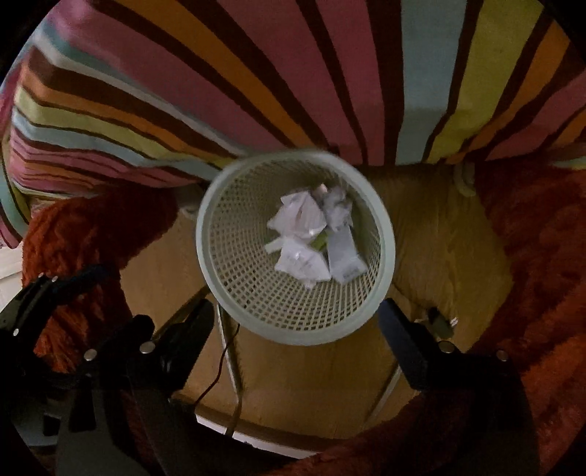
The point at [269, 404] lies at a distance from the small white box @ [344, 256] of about 64 centimetres.
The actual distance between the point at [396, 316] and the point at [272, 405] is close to 78 centimetres.
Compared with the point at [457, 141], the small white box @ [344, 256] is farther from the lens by 22 centimetres.
